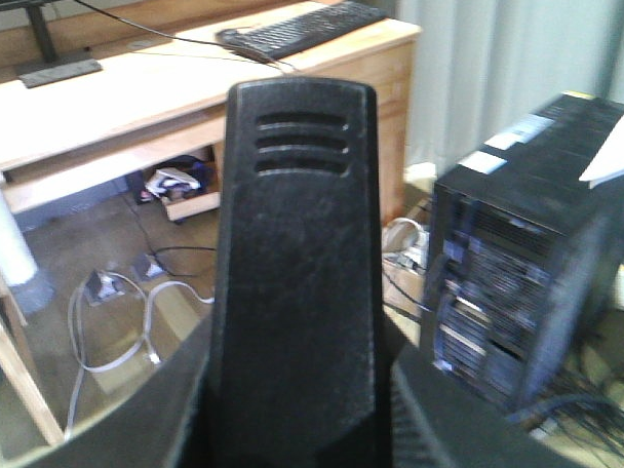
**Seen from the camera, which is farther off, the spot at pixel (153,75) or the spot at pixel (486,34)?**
the spot at pixel (486,34)

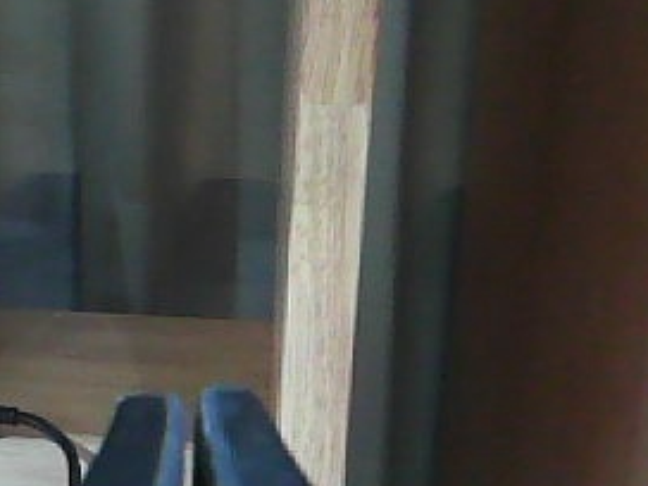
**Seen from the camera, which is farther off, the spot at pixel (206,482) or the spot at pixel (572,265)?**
the spot at pixel (572,265)

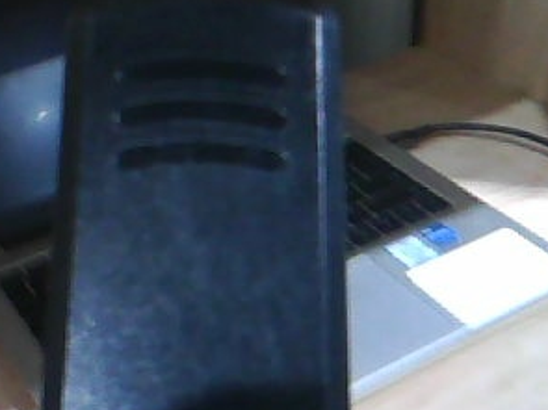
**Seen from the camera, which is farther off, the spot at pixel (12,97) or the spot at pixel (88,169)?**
the spot at pixel (12,97)

